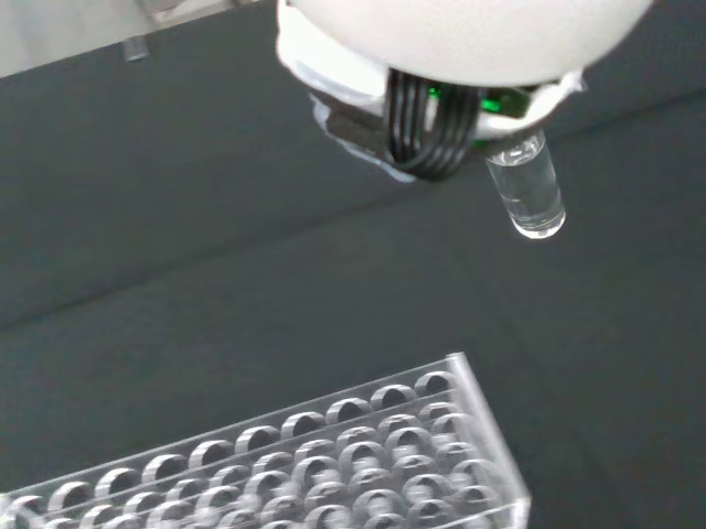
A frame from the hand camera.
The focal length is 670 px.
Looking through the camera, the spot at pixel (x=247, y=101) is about 62.3 cm away.
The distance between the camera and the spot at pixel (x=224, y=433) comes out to 41.0 cm.
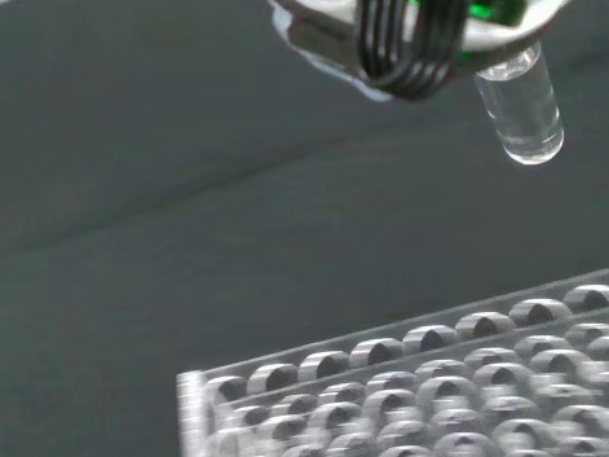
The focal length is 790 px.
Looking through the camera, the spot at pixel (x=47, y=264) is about 52.0 cm away.
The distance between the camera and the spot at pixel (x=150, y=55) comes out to 61.8 cm.
